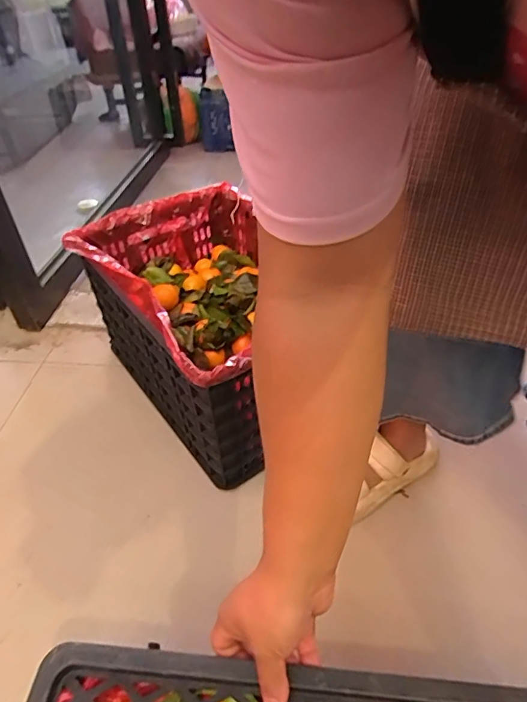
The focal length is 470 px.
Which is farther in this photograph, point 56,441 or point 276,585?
point 56,441

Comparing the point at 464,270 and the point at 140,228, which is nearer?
the point at 464,270

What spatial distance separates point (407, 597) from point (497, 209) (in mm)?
535

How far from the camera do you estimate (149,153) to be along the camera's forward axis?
1660mm

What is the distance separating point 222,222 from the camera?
3.274ft

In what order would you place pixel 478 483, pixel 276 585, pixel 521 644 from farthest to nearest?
pixel 478 483 > pixel 521 644 > pixel 276 585

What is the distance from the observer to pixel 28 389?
965 mm

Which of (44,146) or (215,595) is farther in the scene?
(44,146)

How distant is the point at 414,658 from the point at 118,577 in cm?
41.8

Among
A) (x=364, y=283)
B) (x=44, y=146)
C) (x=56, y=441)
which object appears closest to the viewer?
(x=364, y=283)

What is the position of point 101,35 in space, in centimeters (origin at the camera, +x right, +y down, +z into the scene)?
(-66.5, -130.0, 193.8)

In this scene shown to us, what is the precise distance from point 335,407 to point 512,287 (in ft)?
0.889

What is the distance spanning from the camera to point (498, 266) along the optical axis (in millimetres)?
460

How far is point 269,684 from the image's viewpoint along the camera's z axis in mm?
344

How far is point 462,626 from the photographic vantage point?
0.637m

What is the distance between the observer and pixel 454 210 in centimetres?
45.2

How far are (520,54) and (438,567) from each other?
0.673m

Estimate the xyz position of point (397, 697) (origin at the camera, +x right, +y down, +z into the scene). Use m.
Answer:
(0.101, 0.261, 0.355)

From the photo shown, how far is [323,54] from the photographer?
0.207 m

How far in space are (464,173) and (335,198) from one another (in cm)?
26.6

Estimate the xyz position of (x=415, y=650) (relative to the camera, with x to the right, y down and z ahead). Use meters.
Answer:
(0.200, 0.393, 0.618)

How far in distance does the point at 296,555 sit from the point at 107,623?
0.436 meters

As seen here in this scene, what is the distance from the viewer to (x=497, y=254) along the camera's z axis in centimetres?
45.7
